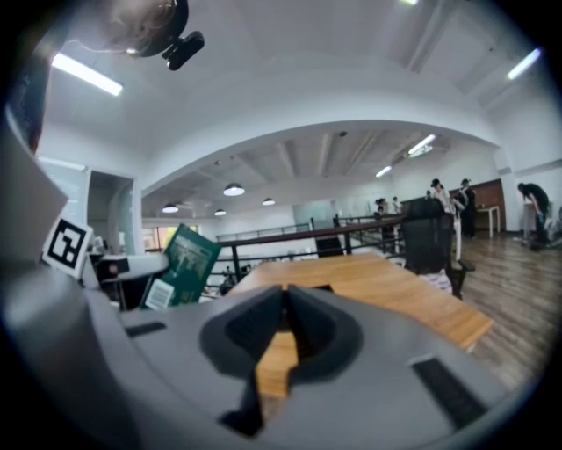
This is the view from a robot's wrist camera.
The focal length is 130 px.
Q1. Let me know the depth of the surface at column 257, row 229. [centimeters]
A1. 688.9

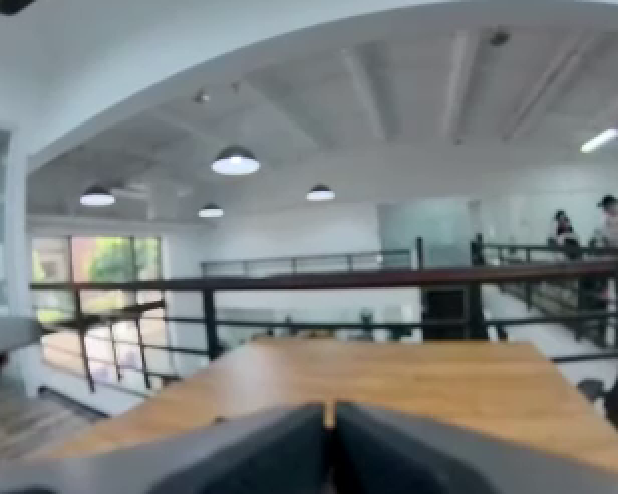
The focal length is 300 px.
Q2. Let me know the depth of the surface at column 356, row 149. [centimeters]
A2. 672.7

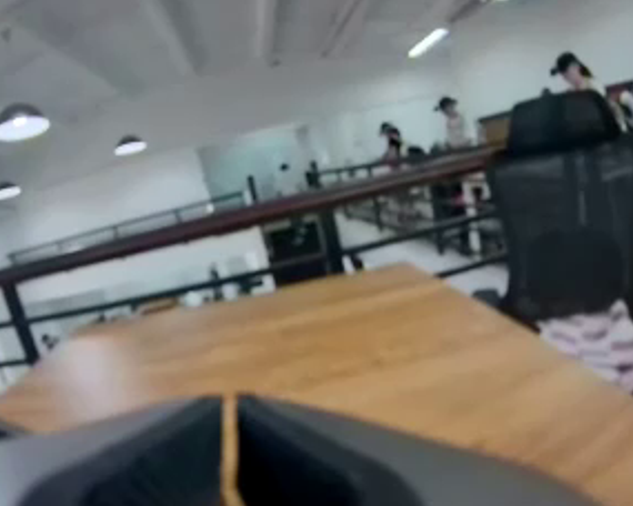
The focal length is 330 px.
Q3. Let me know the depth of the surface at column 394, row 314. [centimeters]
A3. 67.4

